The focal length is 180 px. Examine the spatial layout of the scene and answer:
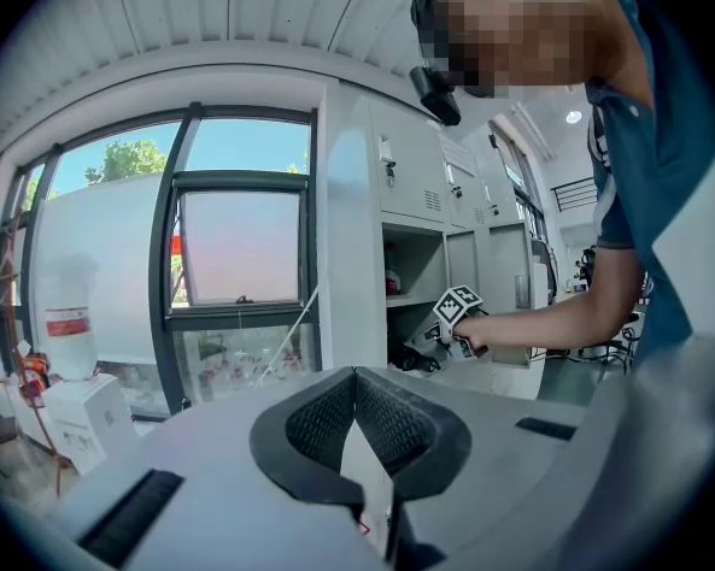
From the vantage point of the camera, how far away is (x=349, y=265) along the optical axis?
24.57 inches

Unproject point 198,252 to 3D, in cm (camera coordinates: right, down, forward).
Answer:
(-109.8, -22.2, 99.6)

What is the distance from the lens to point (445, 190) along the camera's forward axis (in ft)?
1.948

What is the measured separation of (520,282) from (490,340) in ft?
0.808

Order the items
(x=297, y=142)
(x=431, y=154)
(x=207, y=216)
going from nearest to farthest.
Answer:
(x=431, y=154) < (x=207, y=216) < (x=297, y=142)

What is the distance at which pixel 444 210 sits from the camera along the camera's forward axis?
585mm

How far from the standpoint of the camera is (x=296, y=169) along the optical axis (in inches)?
45.46

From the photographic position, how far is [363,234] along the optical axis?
512 mm

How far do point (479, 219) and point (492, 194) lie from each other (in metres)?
0.268

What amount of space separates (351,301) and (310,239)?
2.207 feet

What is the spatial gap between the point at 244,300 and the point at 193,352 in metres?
0.533

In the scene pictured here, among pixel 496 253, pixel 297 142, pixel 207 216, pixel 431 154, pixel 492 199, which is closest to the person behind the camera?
pixel 496 253

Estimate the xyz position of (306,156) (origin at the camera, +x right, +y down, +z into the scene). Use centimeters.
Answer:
(-37.6, -96.9, 114.7)

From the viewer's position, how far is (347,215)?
2.031 ft

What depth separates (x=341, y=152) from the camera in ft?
2.139

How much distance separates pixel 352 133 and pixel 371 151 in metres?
0.181

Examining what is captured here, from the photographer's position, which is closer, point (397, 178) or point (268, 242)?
point (397, 178)

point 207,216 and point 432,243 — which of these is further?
point 207,216

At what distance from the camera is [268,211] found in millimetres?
1144

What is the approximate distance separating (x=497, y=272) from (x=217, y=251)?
151.4cm

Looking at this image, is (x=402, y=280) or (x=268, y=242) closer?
(x=402, y=280)

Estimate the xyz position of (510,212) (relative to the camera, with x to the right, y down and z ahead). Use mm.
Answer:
(929, -433, 863)

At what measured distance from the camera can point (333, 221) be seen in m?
0.774
